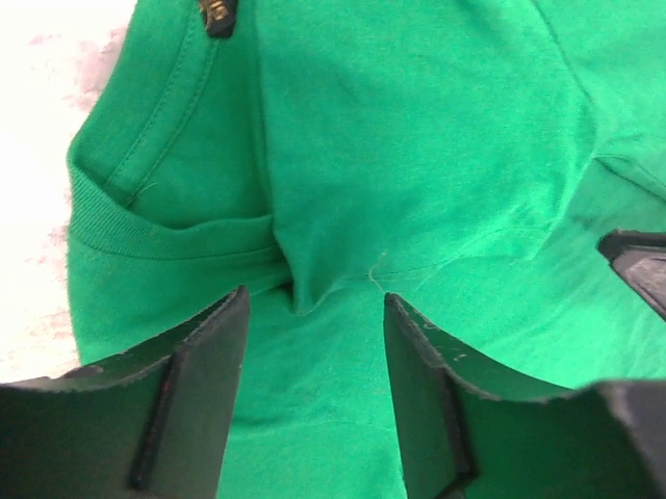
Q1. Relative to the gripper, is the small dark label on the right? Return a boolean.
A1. false

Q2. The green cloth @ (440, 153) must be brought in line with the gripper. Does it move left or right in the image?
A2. left

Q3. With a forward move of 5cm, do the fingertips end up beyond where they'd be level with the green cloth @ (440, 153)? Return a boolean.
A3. false

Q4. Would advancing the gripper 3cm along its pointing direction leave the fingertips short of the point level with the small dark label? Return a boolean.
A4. true

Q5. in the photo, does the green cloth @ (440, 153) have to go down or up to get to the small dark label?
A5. up

